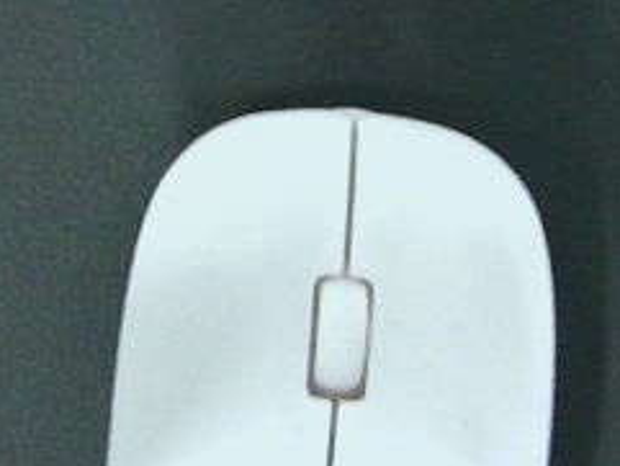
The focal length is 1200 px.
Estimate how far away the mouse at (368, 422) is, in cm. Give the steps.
Actual span: about 5.8 cm
Edge pixels: (112, 405), (548, 434)
Apparent span = sqrt((548 - 112)^2 + (434 - 405)^2) = 437 px
Depth = focal length * actual span / apparent span = 1200 * 5.8 / 437 = 15.9 cm
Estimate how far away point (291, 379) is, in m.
0.16
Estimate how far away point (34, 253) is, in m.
0.17
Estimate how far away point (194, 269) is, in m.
0.16
